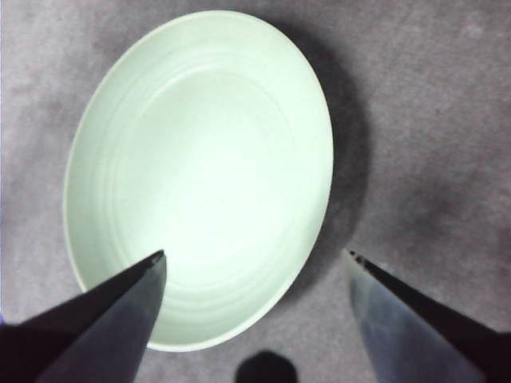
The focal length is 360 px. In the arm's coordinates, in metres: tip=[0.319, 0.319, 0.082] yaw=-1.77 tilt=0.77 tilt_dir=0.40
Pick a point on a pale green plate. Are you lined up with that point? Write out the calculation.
Pale green plate: pixel (200, 159)
Going straight down, the gripper lands at: (302, 264)
Offset right in the image ~ -0.076 m
Offset up in the image ~ 0.068 m
Image right, in the arm's axes = (cos(yaw), sin(yaw)) = (cos(-1.77), sin(-1.77)) = (-0.198, -0.980)
Image up, in the arm's axes = (-sin(yaw), cos(yaw)) = (0.980, -0.198)
Move = offset right * image right + offset up * image up = -0.076 * (-0.198, -0.980) + 0.068 * (0.980, -0.198) = (0.082, 0.061) m
New position = tip + move = (0.319, 0.319) + (0.082, 0.061) = (0.401, 0.380) m
Distance to move = sqrt(0.082**2 + 0.061**2) = 0.102 m
Lined up (within 0.02 m)? 0.102 >= 0.02, so no
